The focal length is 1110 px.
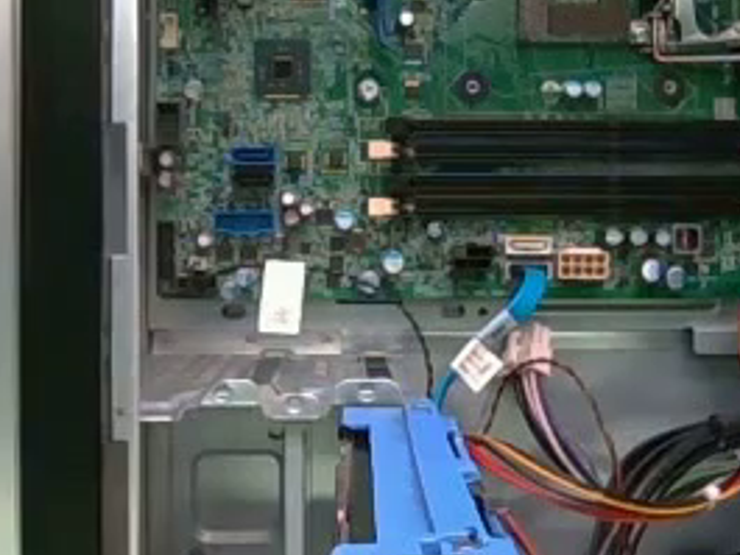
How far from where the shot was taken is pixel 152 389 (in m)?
0.31

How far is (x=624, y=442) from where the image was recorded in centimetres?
43.4

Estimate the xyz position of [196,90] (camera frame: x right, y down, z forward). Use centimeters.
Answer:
(-6.5, -7.0, 41.0)

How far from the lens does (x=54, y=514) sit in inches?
10.29

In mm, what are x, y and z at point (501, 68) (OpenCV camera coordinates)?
(50, -79, 414)

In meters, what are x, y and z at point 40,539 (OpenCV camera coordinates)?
(-0.077, 0.061, 0.261)

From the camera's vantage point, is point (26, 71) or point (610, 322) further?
point (610, 322)

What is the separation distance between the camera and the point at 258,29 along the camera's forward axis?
0.41 m

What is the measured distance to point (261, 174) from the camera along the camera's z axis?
0.41 meters

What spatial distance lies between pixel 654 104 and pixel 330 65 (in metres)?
0.12

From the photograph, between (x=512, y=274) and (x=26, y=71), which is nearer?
(x=26, y=71)

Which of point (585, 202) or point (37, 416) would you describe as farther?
point (585, 202)

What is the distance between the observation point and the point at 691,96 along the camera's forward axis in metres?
0.42

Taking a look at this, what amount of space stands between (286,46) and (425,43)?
5.3cm

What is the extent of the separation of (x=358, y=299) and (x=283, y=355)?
42 millimetres

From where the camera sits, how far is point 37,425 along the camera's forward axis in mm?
260

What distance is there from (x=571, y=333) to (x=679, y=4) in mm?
131

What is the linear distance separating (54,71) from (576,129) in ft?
0.71

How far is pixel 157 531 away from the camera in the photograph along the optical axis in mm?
433

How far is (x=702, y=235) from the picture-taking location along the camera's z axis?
16.38 inches

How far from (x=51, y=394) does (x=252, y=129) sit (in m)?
0.18
